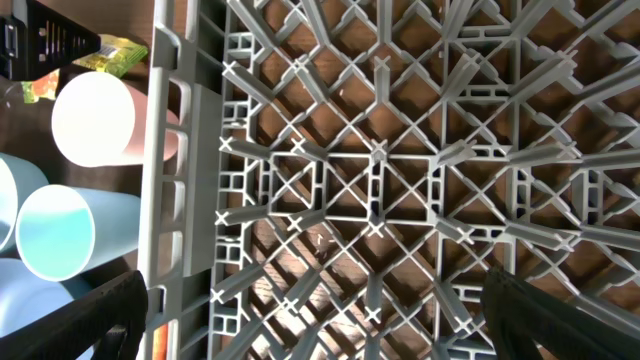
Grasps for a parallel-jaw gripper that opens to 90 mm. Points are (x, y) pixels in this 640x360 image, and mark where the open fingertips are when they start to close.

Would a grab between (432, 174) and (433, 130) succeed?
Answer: No

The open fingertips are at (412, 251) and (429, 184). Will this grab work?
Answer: No

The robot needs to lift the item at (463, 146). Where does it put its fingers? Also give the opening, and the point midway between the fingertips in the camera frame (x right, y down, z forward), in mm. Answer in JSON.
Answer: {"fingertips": [[455, 175], [457, 130]], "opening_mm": 32, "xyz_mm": [99, -18, 230]}

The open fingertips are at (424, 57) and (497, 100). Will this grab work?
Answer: Yes

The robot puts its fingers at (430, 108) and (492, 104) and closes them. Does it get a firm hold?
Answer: No

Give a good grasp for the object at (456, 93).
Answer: [[436, 68], [483, 89]]

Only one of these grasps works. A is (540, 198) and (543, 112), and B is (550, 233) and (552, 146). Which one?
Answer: A

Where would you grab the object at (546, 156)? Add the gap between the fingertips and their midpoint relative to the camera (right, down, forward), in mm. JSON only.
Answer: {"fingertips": [[543, 131], [543, 179]], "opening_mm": 32, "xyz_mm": [151, -15, 215]}

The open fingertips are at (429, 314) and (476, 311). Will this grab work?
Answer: Yes

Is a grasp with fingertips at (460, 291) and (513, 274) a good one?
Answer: No

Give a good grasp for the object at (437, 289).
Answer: [[427, 316], [477, 296]]

